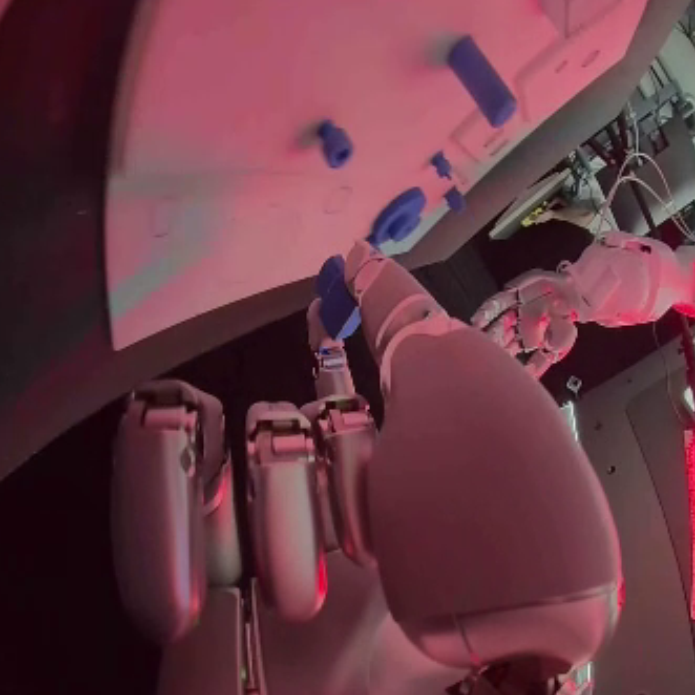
Operator: Who is nearer to the camera, point (286, 74) or point (280, 190)? Answer in a sentence.
Robot: Point (286, 74) is closer.
Operator: Relative to the camera, is point (208, 204) farther off than point (292, 202)?
Robot: no
Operator: For this image, determine the depth of point (431, 221). Round it. Tell me briefly.
Robot: Estimated at 38 centimeters.
Operator: How long would a straight line from point (208, 204) to point (297, 112) be? Round it. Tell me briefly.
Robot: 6 centimeters or so.
Operator: So how far away from us is point (297, 112) in this picture? Round it. Tell me briefly.
Robot: 10 centimeters from the camera.
Operator: does point (408, 116) exceed 5.8 centimeters in distance from the camera
Robot: yes
